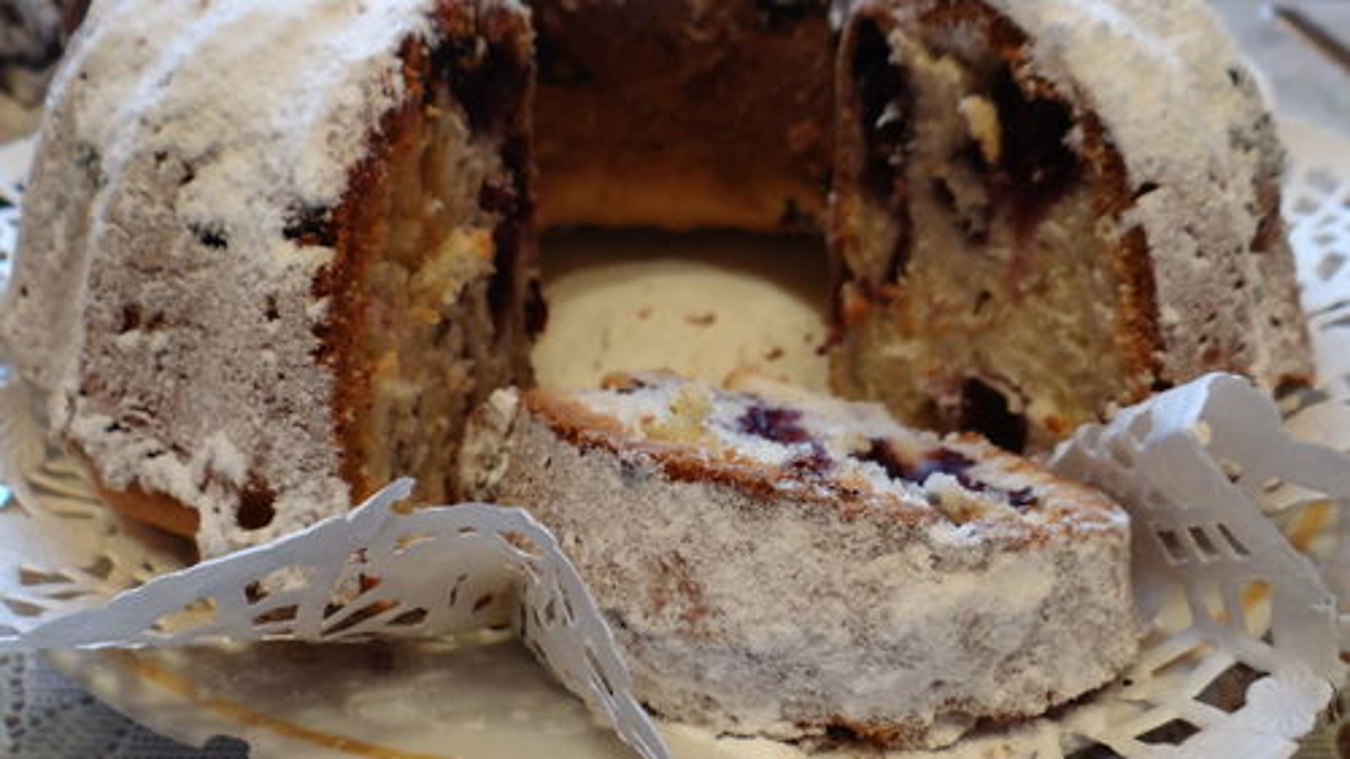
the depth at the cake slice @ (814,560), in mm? It's roughly 344 millimeters from the lens.
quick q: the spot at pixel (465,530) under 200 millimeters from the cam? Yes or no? no
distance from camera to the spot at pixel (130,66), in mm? It's roughly 380 millimeters from the lens.
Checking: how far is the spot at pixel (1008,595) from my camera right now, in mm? 346 millimeters, roughly.
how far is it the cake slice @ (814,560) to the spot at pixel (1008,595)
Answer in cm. That's roughly 3.0 centimeters.
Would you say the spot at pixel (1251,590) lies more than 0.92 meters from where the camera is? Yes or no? no
